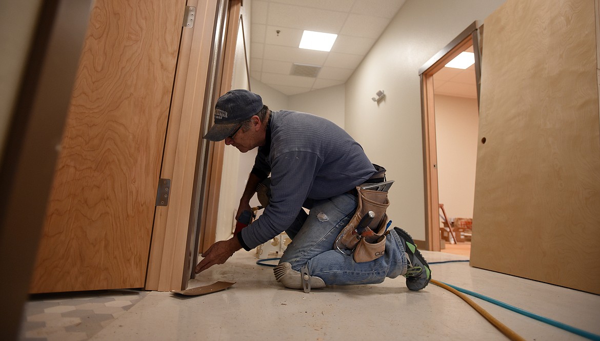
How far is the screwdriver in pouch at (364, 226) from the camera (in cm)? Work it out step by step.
Edges: (373, 211), (357, 239)
Real size ≈ 14.0 cm
Size in pixels = √((373 − 357)² + (239 − 211)²) = 32 px
Focal length ≈ 290 px
Distance = focal length × real size ÷ size in pixels = 290 × 14.0 ÷ 32 = 126.9 cm
